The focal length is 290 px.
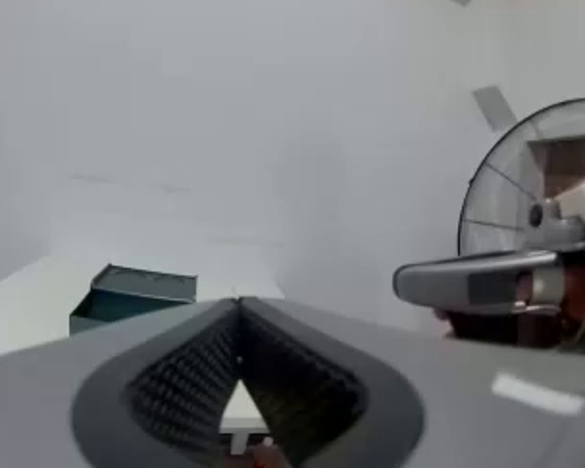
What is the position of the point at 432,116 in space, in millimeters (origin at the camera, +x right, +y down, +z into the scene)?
(597, -455, 1124)

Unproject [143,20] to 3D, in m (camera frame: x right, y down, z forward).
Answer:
(-0.478, -0.703, 0.704)

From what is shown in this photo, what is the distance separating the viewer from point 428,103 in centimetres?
110.7

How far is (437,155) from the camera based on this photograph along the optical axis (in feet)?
3.813

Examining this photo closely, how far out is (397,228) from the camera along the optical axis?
45.33 inches

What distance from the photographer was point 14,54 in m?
0.574

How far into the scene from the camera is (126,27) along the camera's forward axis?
2.268ft

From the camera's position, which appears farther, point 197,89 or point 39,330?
point 197,89

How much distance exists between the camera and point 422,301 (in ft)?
0.650

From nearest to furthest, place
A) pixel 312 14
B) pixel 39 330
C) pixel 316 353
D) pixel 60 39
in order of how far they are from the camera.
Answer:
pixel 316 353
pixel 39 330
pixel 60 39
pixel 312 14

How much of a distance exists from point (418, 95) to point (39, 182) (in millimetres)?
1458

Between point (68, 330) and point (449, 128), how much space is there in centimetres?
145.7

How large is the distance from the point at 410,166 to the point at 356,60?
0.459 metres

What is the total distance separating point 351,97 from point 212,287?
81.5 centimetres

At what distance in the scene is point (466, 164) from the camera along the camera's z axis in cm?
122.6

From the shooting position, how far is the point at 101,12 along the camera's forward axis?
25.48 inches

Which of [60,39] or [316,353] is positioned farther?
[60,39]

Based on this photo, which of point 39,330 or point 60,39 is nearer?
point 39,330

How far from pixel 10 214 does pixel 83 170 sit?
322 millimetres

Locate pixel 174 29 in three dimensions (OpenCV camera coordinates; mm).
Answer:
(-374, -671, 746)

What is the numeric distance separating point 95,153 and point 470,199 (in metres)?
1.156

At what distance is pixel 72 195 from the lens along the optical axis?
75.7 centimetres

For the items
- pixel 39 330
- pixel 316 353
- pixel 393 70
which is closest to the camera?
pixel 316 353
